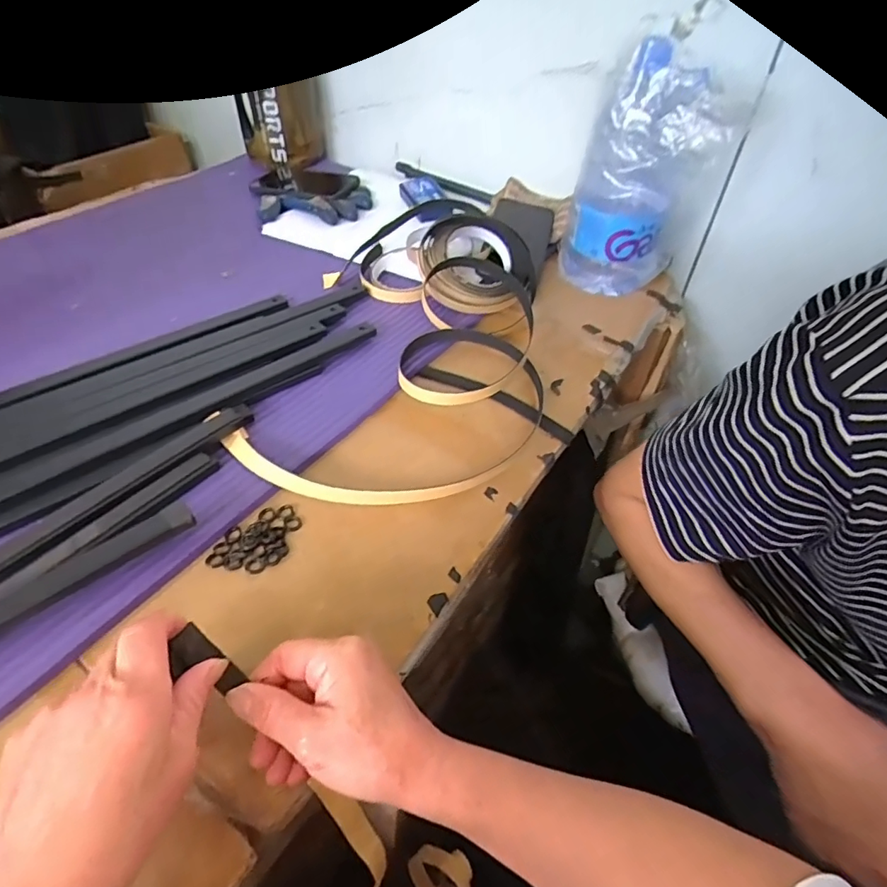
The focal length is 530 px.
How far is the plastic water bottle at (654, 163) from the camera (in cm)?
59.9
